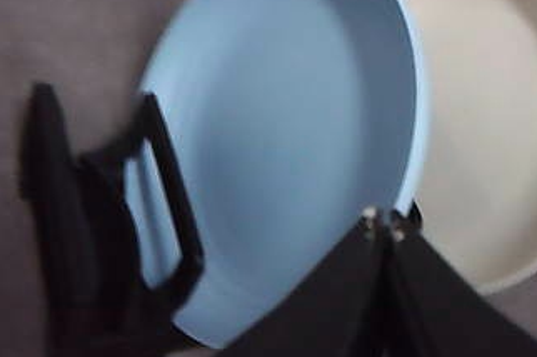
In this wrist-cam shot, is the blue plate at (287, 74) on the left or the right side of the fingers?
Left
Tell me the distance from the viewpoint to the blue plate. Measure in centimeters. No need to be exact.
Approx. 40 centimeters
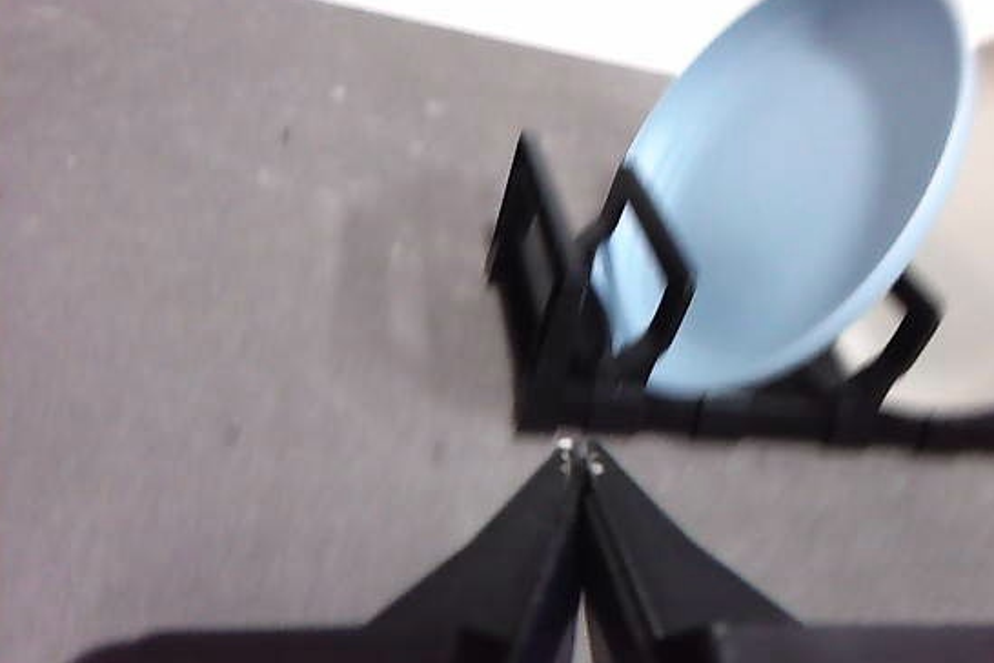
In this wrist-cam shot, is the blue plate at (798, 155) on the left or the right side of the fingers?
Right
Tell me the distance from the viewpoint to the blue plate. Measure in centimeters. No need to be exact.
Approx. 38 centimeters
